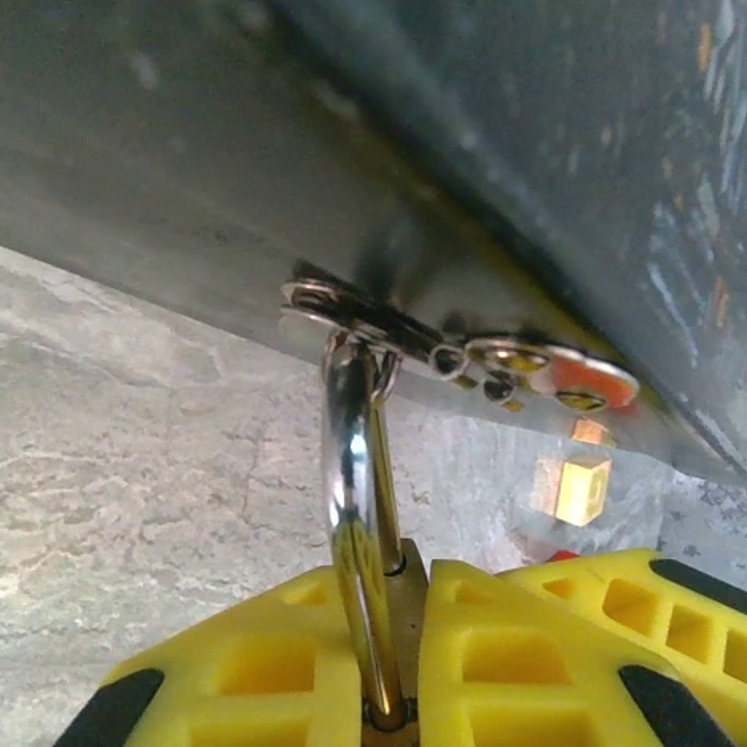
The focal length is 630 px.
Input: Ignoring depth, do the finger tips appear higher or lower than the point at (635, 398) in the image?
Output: The finger tips are lower in the image.
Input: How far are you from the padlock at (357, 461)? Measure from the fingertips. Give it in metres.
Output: The fingertips are 0.036 metres from the padlock at (357, 461).
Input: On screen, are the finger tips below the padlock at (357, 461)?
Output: Yes.
